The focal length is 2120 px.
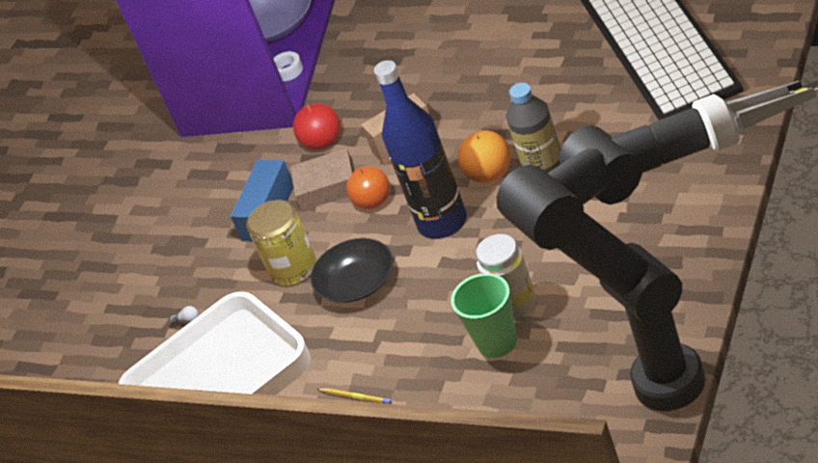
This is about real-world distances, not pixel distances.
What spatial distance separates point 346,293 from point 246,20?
0.459 metres

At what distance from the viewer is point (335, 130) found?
10.637 feet

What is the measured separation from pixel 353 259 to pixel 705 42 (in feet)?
2.059

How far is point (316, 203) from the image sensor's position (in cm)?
318.0

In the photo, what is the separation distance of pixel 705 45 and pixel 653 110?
0.142 meters

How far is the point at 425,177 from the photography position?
2.978 meters

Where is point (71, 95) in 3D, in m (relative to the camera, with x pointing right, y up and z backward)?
(-0.565, 0.229, -3.548)

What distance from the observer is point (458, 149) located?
125.51 inches

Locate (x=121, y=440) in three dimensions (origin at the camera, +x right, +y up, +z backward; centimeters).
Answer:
(-35.5, -25.7, -261.0)

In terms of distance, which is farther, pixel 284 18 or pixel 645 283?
pixel 284 18

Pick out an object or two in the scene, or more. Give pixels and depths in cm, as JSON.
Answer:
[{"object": "block", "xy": [261, 191], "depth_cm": 315.9}, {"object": "jar", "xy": [508, 268], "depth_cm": 284.5}]

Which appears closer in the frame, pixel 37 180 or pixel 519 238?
pixel 519 238

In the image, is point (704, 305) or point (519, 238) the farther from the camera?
point (519, 238)

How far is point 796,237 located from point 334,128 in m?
1.299

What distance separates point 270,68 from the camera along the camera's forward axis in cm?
324.3

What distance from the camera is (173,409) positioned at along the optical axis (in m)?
2.521

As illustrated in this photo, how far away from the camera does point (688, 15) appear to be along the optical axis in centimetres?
323.6

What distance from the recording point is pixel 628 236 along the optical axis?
116.61 inches
